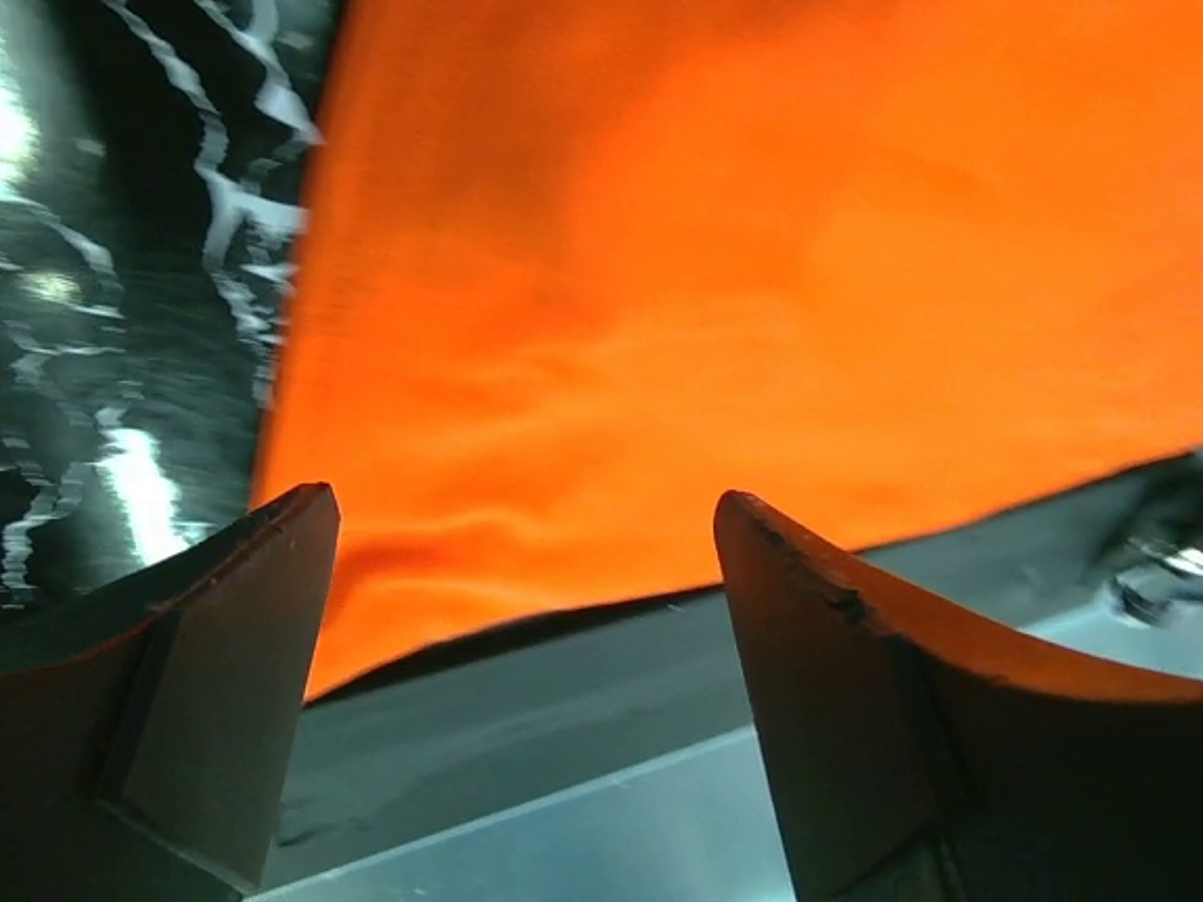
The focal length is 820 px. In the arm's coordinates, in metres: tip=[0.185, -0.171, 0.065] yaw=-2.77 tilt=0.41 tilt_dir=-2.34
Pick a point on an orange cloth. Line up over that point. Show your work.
Orange cloth: at (796, 199)
Where the gripper would land: (448, 362)
Gap right in the picture ~ 0.080 m
Gap up in the picture ~ 0.030 m
Picture right, in the arm's axes = (cos(yaw), sin(yaw)) = (cos(-2.77), sin(-2.77)) = (-0.932, -0.363)
Picture up, in the arm's axes = (-sin(yaw), cos(yaw)) = (0.363, -0.932)
Move = gap right * picture right + gap up * picture up = 0.080 * (-0.932, -0.363) + 0.030 * (0.363, -0.932) = (-0.064, -0.057) m
Goal = tip + move = (0.185, -0.171) + (-0.064, -0.057) = (0.121, -0.228) m
Length of the move = sqrt((-0.064)**2 + (-0.057)**2) = 0.086 m
Already lined up (within 0.02 m)? 0.086 >= 0.02, so no
